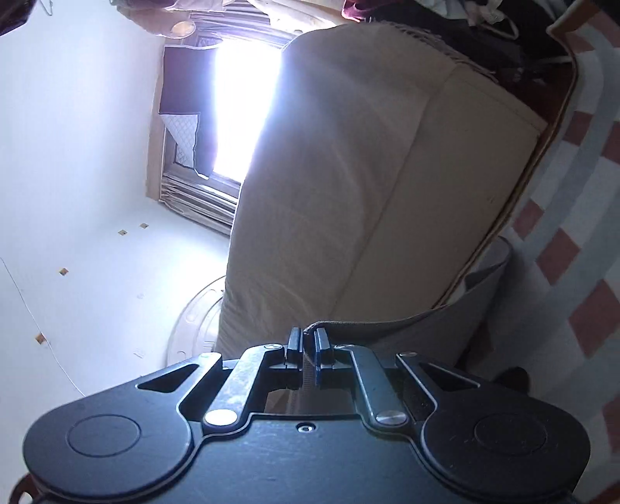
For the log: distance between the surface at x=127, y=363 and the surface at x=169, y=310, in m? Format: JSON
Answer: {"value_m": 0.56}
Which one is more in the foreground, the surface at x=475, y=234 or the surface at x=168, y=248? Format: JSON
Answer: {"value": "surface at x=475, y=234"}
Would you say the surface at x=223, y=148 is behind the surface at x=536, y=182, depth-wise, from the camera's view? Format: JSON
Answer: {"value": true}
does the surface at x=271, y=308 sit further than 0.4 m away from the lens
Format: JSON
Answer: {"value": true}
